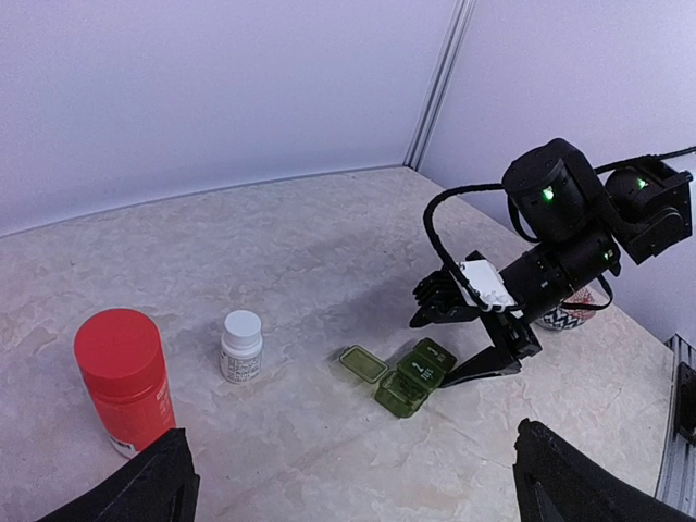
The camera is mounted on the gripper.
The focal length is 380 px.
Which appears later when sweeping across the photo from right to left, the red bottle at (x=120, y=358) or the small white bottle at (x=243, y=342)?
The red bottle

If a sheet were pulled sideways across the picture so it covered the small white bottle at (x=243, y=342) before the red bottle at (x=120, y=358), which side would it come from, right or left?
Right

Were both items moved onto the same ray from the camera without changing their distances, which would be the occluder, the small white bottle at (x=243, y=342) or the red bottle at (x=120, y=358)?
The red bottle

